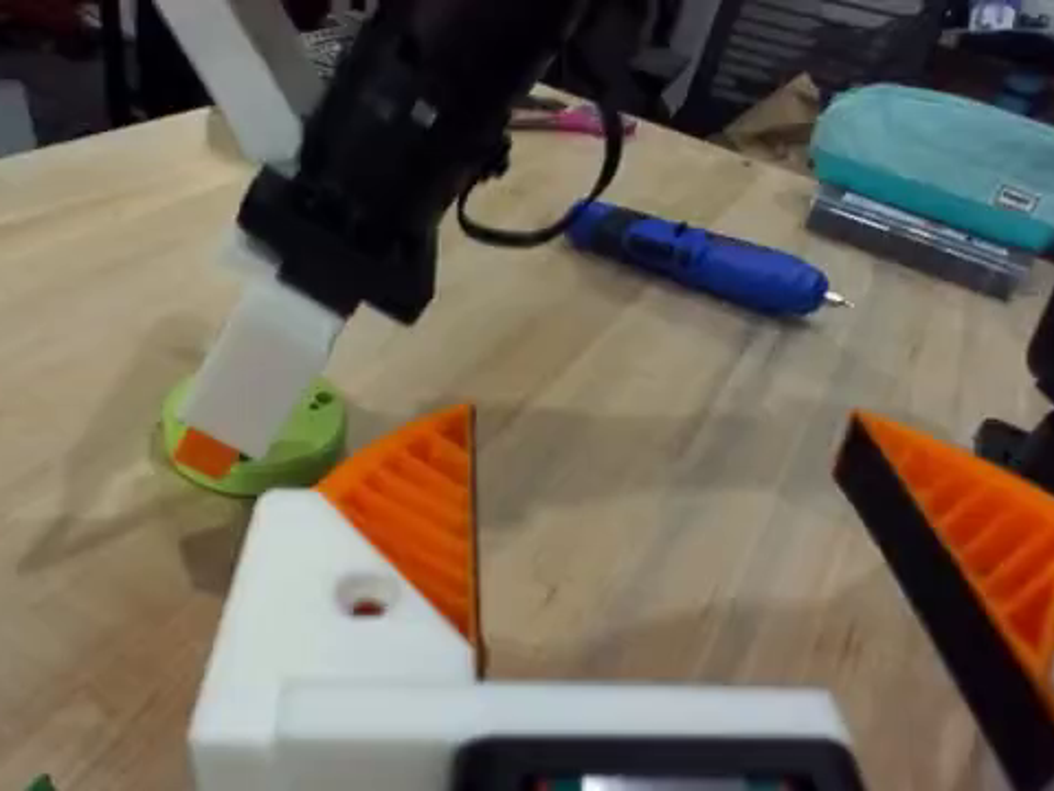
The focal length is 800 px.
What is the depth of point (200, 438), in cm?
29.9
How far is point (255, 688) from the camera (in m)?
0.096
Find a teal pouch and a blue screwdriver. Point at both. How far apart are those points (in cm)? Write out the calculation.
Teal pouch: at (932, 152), depth ~ 72.7 cm
Blue screwdriver: at (763, 277), depth ~ 59.3 cm
Gap in the image plane ~ 24.4 cm
Depth gap = 72.7 - 59.3 = 13.4 cm
Distance = sqrt(gap in the image plane**2 + depth gap**2) = sqrt(24.4**2 + 13.4**2) = 27.8 cm
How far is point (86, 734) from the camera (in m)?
0.278
